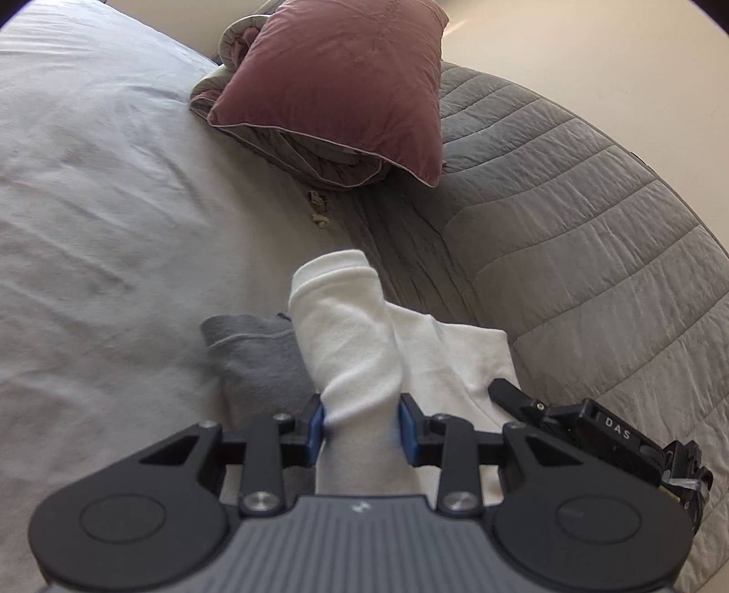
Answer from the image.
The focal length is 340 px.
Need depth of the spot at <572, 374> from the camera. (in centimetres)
43 centimetres

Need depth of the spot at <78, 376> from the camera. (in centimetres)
17 centimetres

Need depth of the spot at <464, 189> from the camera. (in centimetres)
67 centimetres

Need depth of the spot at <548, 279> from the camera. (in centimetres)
51 centimetres

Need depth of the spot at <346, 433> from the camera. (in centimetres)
14 centimetres

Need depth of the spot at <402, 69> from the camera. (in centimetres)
46 centimetres

